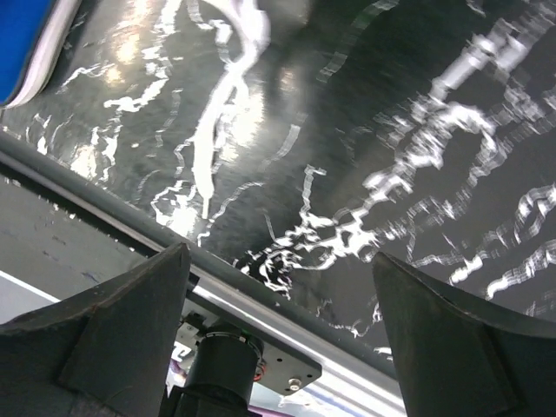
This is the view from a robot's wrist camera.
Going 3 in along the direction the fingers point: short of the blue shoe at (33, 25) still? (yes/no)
Yes.
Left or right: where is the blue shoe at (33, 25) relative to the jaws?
left
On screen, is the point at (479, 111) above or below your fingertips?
Above.
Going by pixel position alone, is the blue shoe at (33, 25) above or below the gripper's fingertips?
Above.
